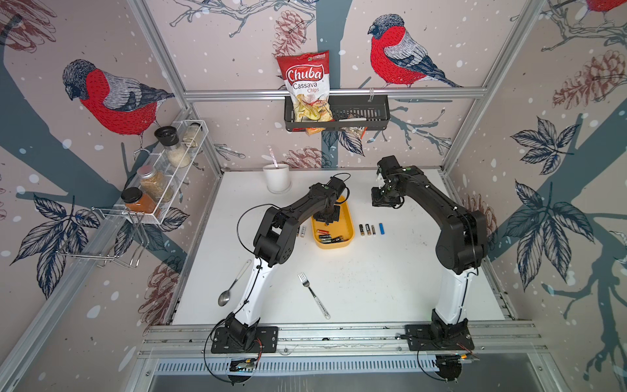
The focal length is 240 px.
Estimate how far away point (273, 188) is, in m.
1.100
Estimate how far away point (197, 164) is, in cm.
109.2
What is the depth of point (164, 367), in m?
0.708
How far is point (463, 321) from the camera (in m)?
0.644
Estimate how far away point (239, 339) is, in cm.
64.9
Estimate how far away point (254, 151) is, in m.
1.165
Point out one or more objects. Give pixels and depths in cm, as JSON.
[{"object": "small clear spice jar", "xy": [191, 135], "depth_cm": 85.9}, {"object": "silver metal fork", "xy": [302, 276], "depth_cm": 87.5}, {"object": "clear acrylic spice rack", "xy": [175, 146], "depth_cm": 76.3}]
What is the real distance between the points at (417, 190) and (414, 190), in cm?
1.1
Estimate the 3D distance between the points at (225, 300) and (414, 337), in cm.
63.9
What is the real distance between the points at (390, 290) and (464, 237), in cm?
39.5
